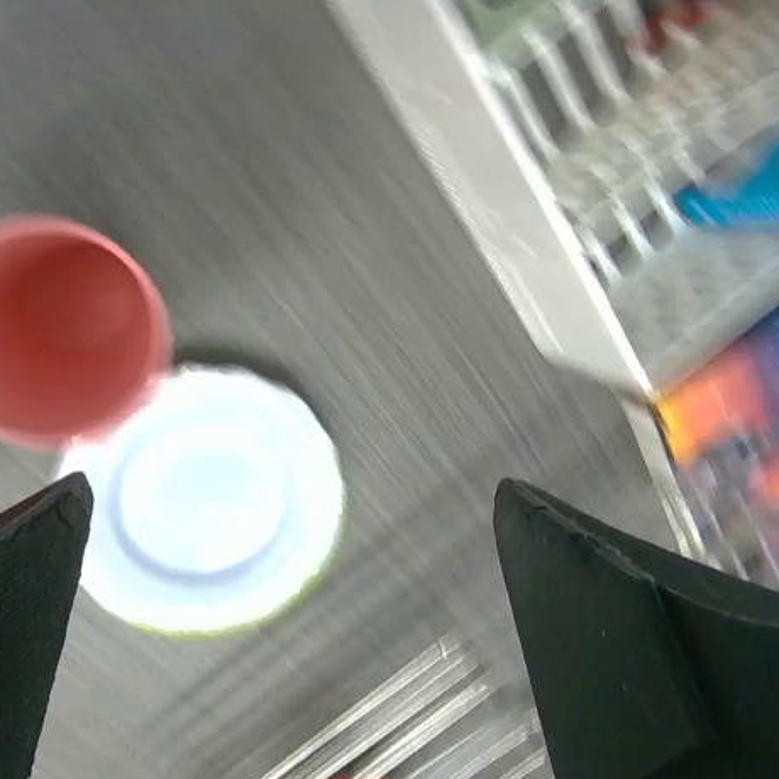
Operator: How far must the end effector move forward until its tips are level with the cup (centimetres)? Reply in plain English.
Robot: Something like 14.6 cm.
